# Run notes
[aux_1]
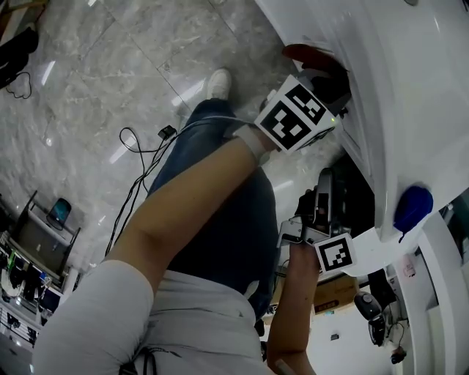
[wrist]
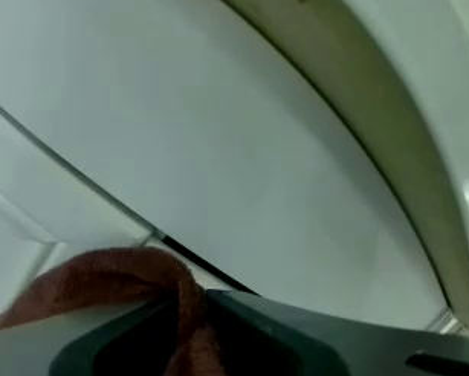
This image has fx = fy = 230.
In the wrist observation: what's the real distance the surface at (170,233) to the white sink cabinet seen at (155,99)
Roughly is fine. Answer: about 60 mm
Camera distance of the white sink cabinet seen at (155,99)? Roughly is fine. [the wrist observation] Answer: about 83 mm
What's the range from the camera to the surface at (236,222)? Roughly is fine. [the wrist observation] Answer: about 109 mm
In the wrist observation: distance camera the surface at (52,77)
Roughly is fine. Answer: about 69 mm
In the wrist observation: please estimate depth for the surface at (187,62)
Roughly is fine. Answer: about 81 mm
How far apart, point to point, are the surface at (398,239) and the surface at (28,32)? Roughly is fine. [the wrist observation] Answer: about 230 mm
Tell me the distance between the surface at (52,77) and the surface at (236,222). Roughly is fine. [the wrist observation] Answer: about 104 mm
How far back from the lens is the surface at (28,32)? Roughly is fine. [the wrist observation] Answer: about 60 mm
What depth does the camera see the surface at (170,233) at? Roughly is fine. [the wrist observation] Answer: about 103 mm
